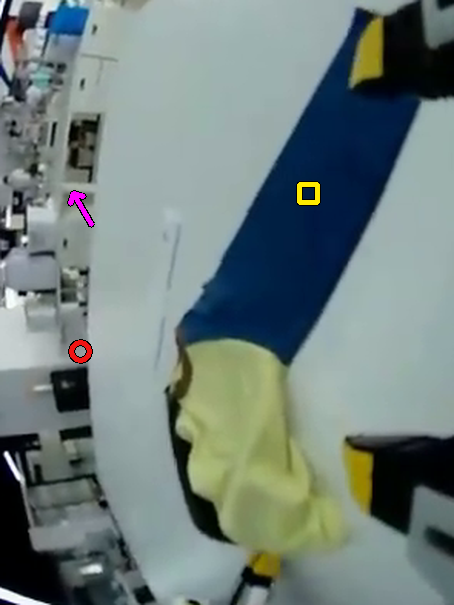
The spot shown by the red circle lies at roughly 288.5 centimetres from the camera.
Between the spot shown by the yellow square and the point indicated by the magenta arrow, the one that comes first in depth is the spot shown by the yellow square.
